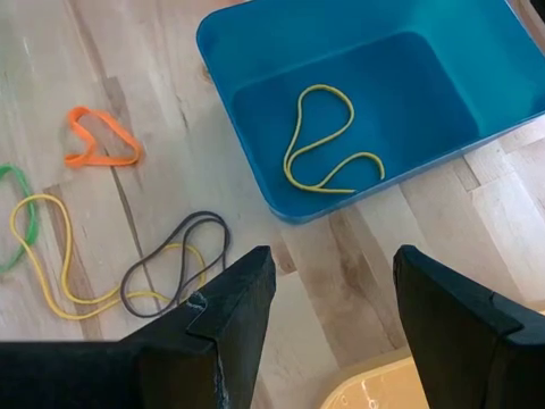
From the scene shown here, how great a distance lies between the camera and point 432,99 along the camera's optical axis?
0.872 feet

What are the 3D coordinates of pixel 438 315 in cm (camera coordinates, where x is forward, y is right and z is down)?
(7.7, 3.6, 2.4)

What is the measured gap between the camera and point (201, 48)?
0.672 ft

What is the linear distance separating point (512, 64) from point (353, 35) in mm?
108

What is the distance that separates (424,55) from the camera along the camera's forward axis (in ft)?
0.903

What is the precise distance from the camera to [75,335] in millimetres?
227

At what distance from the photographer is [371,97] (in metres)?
0.266

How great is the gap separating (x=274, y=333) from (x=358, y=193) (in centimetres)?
10.2

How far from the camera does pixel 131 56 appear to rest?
0.274 metres

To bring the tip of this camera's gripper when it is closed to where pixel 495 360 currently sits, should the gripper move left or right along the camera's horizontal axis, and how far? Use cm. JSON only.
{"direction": "right", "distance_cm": 1.7}

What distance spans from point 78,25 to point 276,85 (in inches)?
5.96

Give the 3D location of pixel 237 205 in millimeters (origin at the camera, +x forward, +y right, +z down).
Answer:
(247, -22, 0)

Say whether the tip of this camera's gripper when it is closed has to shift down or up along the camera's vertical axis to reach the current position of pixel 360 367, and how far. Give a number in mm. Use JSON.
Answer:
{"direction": "down", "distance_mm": 82}

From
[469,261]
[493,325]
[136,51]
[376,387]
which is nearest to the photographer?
[493,325]

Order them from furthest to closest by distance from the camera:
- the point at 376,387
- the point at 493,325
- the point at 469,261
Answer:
1. the point at 469,261
2. the point at 376,387
3. the point at 493,325

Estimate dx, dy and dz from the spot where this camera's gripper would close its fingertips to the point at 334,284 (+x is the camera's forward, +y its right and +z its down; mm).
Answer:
(126, 20, 33)

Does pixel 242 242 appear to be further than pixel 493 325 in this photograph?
Yes

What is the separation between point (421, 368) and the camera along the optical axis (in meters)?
0.086

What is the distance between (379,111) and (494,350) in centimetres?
22.7

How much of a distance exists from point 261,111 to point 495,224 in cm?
18.2

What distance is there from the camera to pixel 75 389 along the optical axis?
0.119ft

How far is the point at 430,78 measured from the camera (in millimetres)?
270

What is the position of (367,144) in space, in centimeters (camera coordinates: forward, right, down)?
(25.6, 6.7, -4.2)

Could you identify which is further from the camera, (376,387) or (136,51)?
(136,51)

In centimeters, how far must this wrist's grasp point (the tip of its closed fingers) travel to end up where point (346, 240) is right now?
13.7

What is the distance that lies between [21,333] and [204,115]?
0.567ft
